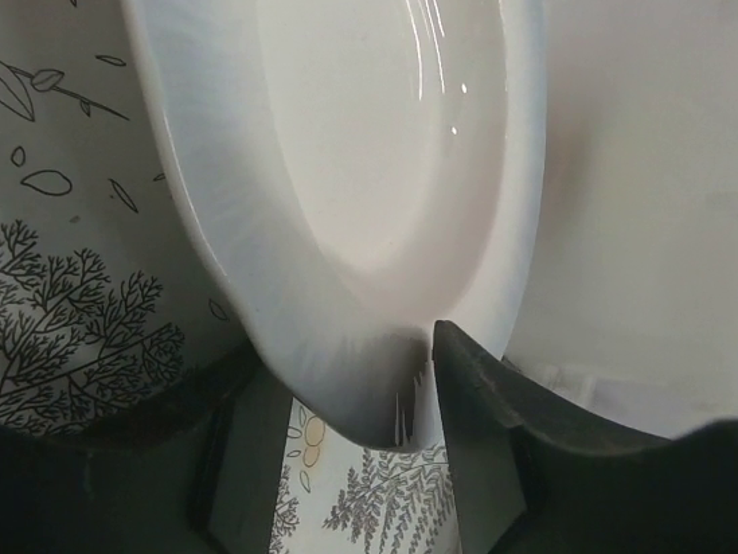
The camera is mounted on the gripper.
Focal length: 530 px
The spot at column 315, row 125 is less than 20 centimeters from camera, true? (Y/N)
Y

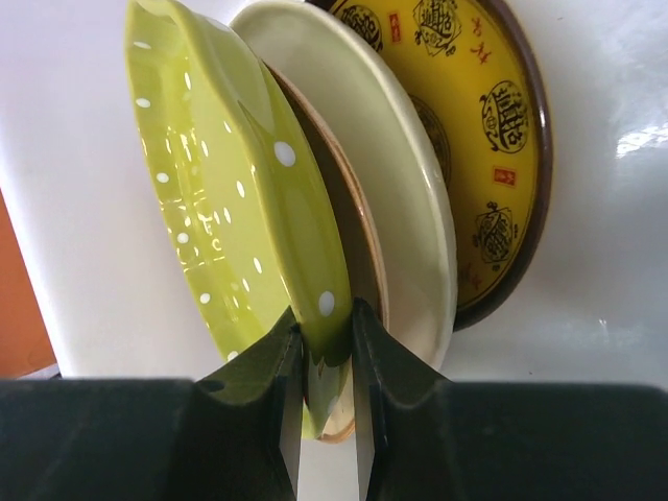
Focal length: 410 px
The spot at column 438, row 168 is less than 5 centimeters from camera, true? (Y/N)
N

